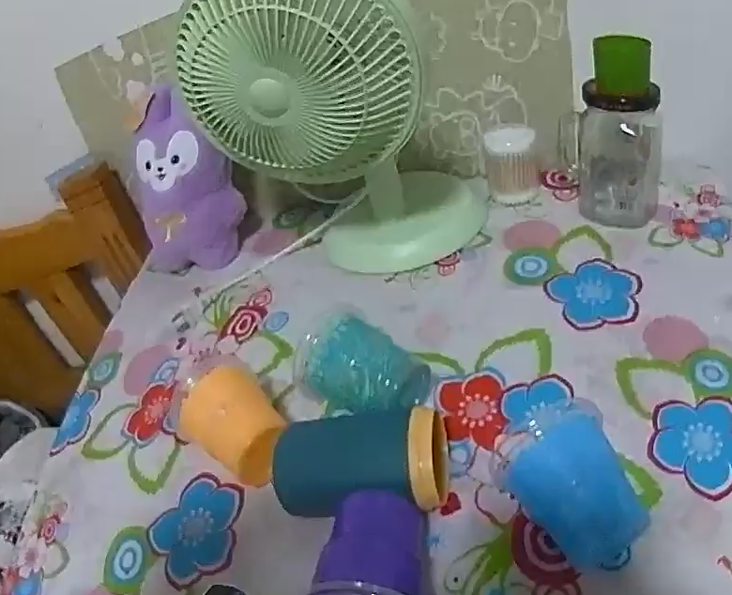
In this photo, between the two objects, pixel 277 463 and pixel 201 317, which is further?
pixel 201 317

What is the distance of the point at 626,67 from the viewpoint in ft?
1.446

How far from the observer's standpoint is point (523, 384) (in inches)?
16.32

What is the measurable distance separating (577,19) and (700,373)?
1.297 feet

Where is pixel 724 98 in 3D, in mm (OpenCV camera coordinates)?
(392, -258, 555)

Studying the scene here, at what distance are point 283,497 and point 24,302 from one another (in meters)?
0.751

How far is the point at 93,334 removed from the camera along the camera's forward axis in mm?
862

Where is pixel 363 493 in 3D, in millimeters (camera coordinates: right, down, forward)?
(-3, 112, 321)

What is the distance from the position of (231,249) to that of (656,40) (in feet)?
1.726

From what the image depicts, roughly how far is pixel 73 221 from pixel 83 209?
0.029m

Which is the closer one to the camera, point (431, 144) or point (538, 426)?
point (538, 426)

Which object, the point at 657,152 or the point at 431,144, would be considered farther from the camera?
the point at 431,144

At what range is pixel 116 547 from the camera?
406mm

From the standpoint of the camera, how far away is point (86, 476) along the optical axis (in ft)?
1.563

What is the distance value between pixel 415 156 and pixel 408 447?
428 mm

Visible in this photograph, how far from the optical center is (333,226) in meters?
0.622

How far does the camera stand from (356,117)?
423mm

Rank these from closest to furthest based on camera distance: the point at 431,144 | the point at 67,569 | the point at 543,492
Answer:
1. the point at 543,492
2. the point at 67,569
3. the point at 431,144

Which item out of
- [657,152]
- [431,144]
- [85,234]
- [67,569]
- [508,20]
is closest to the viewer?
[67,569]

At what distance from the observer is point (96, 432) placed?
0.518 metres

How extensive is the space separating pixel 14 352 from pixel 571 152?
3.108 ft

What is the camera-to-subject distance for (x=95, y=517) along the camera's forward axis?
1.433 feet

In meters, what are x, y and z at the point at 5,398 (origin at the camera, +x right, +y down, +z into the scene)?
(-0.733, 0.148, 0.985)
